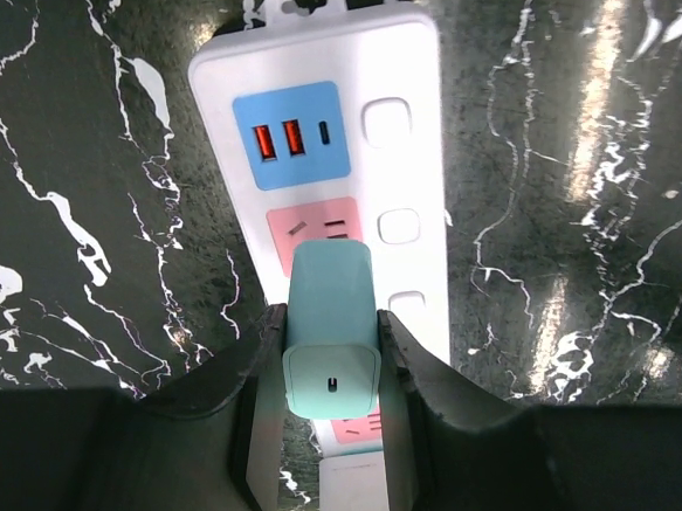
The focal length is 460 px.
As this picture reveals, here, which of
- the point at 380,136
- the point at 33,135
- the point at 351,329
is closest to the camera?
the point at 351,329

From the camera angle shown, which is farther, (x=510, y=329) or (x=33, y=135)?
(x=510, y=329)

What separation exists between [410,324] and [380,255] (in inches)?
1.66

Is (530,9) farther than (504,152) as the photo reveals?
No

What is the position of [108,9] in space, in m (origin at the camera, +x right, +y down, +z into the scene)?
(-0.079, -0.084, 0.154)

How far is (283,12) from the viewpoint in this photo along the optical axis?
5.96 inches

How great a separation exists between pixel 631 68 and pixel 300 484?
1.103 feet

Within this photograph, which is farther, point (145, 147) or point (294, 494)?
point (294, 494)

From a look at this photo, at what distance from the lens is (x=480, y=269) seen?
22.9 centimetres

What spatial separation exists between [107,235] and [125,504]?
0.647 ft

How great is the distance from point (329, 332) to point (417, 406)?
0.174ft

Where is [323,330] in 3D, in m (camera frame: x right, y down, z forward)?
(-0.005, 0.020, 0.124)

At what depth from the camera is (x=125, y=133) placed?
0.591 feet

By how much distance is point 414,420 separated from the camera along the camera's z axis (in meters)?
0.064

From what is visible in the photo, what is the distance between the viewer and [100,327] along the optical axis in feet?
0.793

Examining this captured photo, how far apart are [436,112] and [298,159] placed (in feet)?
0.160

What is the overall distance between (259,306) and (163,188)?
77mm

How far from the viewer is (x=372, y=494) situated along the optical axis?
0.809 feet

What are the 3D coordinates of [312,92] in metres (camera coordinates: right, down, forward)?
(-0.009, -0.051, 0.144)

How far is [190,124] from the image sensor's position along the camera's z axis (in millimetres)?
179

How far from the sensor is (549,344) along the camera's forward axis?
0.865 feet

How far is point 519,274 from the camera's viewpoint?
231 mm

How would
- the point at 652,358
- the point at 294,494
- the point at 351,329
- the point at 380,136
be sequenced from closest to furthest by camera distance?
the point at 351,329 → the point at 380,136 → the point at 652,358 → the point at 294,494
